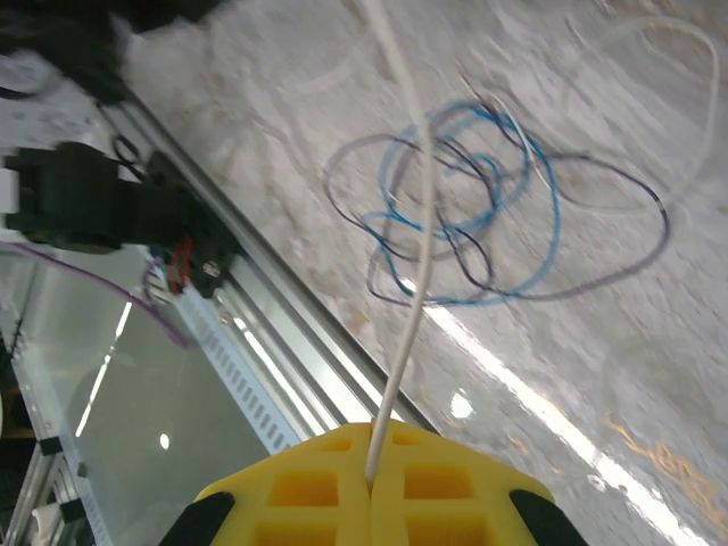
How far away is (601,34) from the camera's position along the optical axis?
23.3 cm

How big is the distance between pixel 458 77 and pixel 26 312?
880 millimetres

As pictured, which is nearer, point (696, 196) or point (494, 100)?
point (696, 196)

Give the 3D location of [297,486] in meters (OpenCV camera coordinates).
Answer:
(-0.011, 0.035, 0.072)

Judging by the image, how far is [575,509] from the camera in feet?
0.77

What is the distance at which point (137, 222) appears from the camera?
0.41 m

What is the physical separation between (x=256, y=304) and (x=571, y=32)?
30.8cm

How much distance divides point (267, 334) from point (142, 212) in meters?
0.17

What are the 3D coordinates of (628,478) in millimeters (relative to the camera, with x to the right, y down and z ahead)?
(132, 103, 220)

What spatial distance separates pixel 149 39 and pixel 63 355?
49.1 centimetres

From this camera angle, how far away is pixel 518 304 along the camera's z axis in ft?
0.84

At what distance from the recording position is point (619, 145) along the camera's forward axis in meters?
0.23

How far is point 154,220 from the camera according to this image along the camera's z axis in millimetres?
419

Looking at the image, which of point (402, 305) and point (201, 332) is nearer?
point (402, 305)

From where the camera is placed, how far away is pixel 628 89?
0.736ft

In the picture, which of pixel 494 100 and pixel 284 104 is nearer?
pixel 494 100

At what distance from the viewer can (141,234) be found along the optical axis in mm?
417

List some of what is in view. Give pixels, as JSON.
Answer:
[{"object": "thin white cable", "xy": [427, 228]}]
